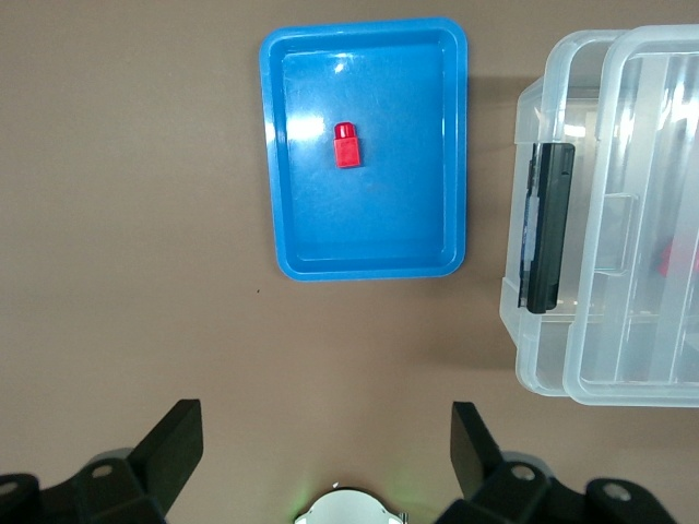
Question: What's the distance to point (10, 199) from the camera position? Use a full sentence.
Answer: The distance between the lens and point (10, 199) is 61.7 cm.

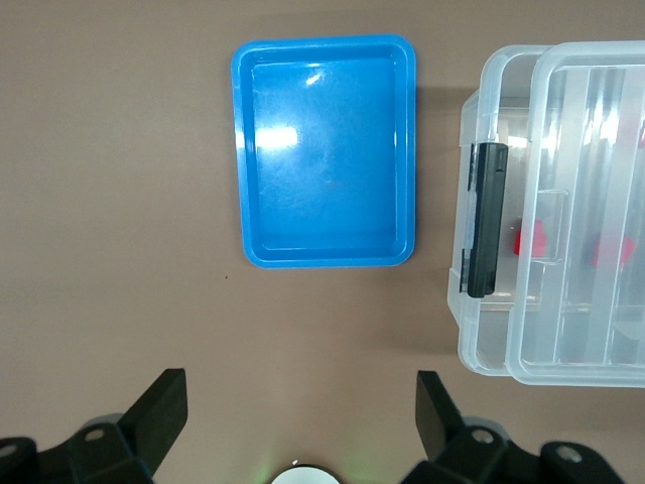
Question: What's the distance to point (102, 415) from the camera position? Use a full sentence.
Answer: The distance between the lens and point (102, 415) is 70.5 cm.

